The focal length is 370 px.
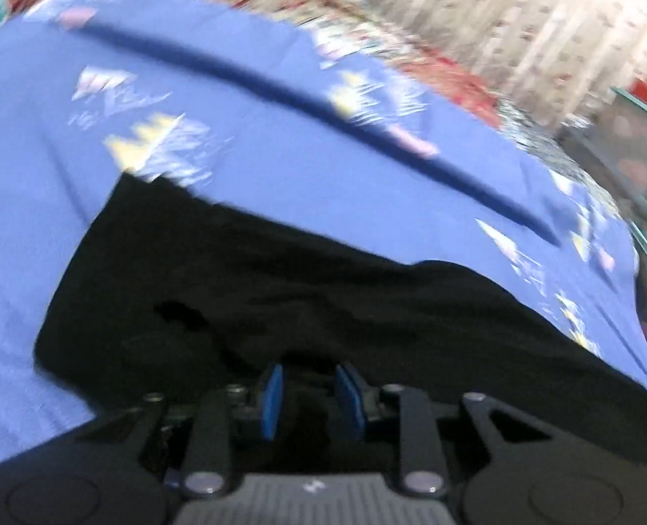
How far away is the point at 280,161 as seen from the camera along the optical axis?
0.38m

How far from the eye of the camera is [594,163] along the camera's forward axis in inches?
39.51

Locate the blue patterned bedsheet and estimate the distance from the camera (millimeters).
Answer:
(6, 192), 188 millimeters

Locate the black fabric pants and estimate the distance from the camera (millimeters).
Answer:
(330, 302), 229 millimeters

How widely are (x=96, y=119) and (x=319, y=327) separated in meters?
0.28

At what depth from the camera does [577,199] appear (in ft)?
2.25

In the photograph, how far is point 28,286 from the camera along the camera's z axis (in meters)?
0.16

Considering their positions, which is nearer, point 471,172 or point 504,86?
point 471,172

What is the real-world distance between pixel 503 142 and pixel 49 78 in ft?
2.41

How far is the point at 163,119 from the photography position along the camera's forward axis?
1.097 feet

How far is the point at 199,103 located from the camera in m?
0.39

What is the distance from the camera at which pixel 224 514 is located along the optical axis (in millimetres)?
48

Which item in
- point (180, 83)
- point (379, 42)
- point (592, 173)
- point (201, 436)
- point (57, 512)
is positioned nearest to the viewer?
point (57, 512)

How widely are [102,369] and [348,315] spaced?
0.15 metres

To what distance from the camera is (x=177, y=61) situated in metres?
0.44

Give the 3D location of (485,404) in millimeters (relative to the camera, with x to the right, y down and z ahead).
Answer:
(43, 37, 87)

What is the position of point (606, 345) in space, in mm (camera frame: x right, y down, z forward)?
(462, 125, 467)

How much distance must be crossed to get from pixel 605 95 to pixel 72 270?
1.69 m

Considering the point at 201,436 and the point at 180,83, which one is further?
the point at 180,83
